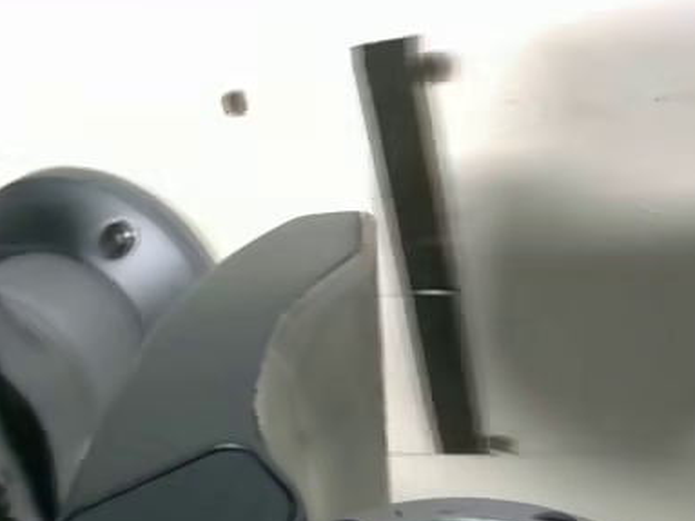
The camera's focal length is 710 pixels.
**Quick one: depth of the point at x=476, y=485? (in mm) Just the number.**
266

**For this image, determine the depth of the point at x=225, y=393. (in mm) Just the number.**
79

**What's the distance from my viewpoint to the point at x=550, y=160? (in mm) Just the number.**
206

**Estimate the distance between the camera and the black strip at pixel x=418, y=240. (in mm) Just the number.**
228

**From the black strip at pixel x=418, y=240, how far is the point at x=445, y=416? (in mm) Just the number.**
70

